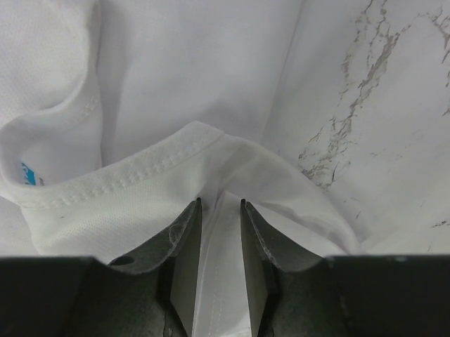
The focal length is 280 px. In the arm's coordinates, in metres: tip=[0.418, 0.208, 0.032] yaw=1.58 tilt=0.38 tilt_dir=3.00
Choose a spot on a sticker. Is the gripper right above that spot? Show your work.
Sticker: pixel (31, 179)
Going straight down, the gripper lands at: (219, 198)
Offset right in the image ≈ -0.093 m
Offset up in the image ≈ 0.021 m
Image right, in the arm's axes = (cos(yaw), sin(yaw)) = (cos(1.58), sin(1.58)) = (-0.009, 1.000)
Image up, in the arm's axes = (-sin(yaw), cos(yaw)) = (-1.000, -0.009)
Move = offset right × image right + offset up × image up = -0.093 × (-0.009, 1.000) + 0.021 × (-1.000, -0.009) = (-0.020, -0.093) m
New position = tip + move = (0.418, 0.208) + (-0.020, -0.093) = (0.398, 0.115) m
Length of the move = √((-0.020)² + (-0.093)²) = 0.095 m
Lined up (within 0.02 m)? 0.095 ≥ 0.02, so no
